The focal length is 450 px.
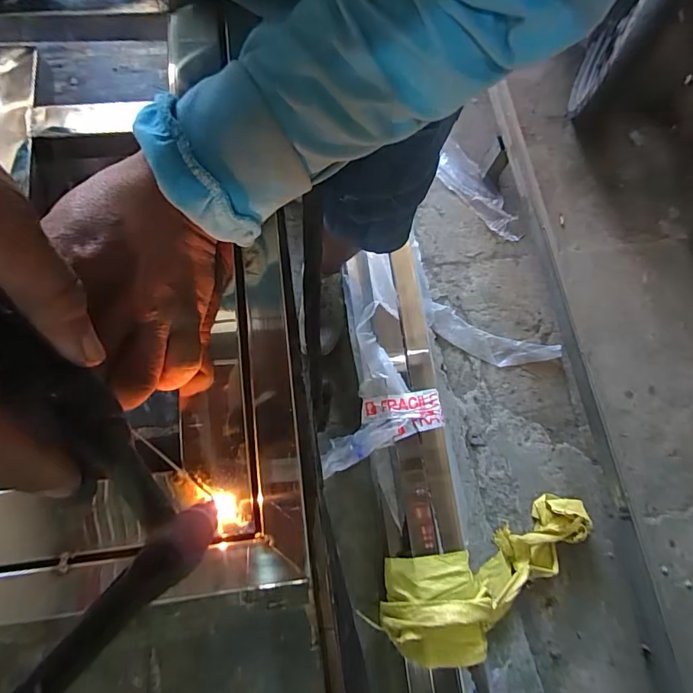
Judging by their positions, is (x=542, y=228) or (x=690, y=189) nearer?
(x=542, y=228)

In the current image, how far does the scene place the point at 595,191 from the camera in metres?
1.250

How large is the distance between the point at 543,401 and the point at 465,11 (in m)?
1.010

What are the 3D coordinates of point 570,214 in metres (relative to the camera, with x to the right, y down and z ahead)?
(0.611, -0.359, 1.236)

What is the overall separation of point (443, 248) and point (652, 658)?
3.258 ft

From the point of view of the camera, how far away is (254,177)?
24.8 centimetres

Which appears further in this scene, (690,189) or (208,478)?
(690,189)

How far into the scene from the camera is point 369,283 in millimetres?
953

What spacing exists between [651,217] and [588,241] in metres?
0.210

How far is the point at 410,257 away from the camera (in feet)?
3.165

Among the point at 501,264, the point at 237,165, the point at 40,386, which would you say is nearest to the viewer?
the point at 40,386

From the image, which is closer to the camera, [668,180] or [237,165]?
[237,165]

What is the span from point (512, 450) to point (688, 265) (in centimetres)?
71.2

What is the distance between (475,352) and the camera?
113.2cm

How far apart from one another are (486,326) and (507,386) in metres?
0.158

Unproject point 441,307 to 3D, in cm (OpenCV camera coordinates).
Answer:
(24.3, -10.1, 115.9)

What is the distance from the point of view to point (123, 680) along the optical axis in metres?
0.271

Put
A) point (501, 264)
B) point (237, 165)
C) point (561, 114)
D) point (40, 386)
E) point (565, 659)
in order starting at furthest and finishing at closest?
point (561, 114) > point (501, 264) > point (565, 659) > point (237, 165) > point (40, 386)

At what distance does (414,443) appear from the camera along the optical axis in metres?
0.884

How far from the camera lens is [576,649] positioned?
0.964m

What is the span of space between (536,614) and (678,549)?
39.2cm

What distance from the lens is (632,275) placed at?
121.0 cm

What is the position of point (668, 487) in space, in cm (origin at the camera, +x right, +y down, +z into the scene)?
(78.4, 34.3, 110.4)
